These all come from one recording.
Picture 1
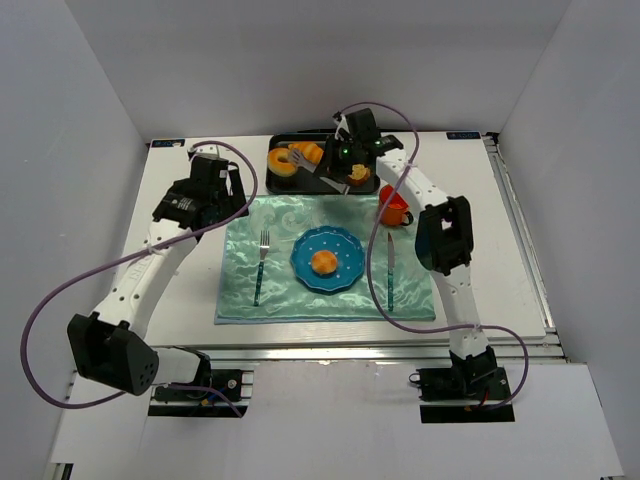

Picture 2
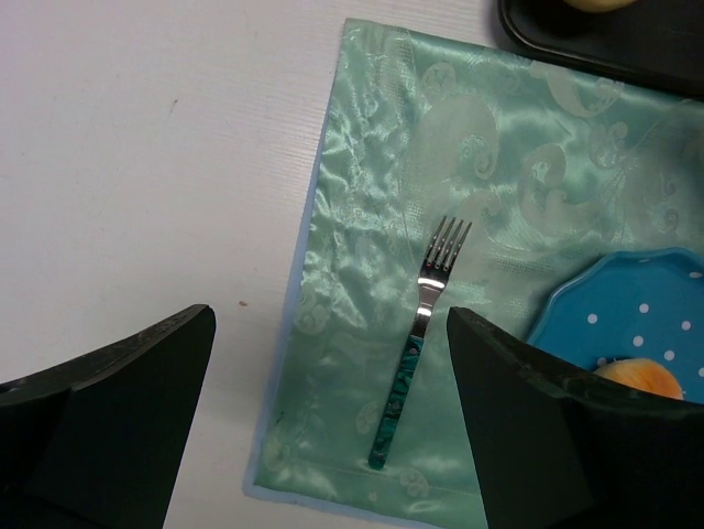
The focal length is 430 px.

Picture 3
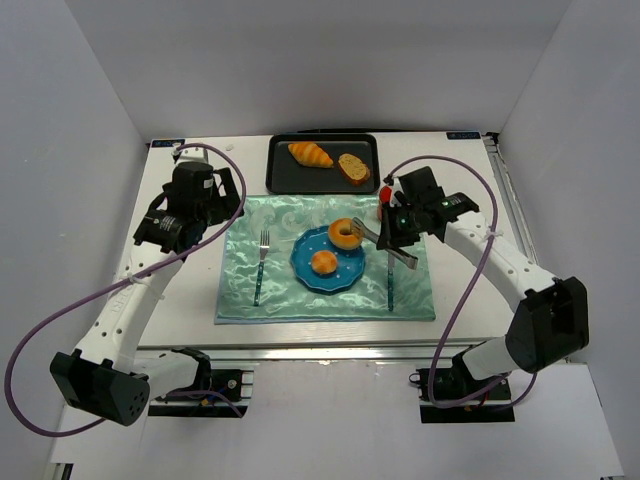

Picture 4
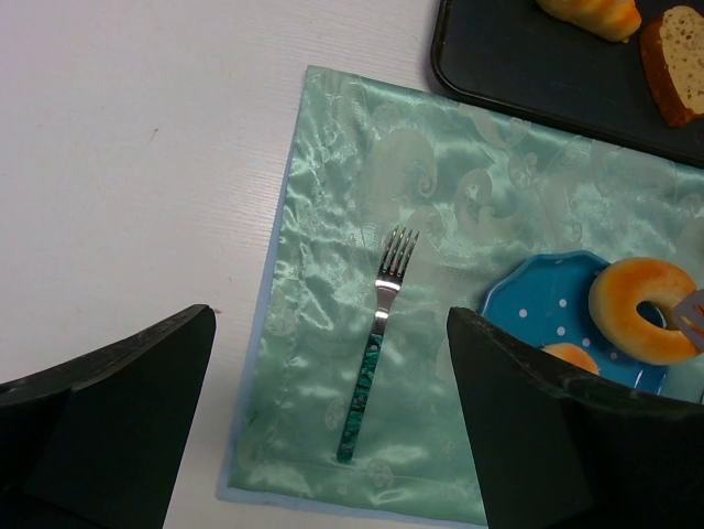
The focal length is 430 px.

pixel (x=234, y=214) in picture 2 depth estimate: 34.8 centimeters
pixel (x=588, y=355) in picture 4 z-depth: 38.0 centimeters
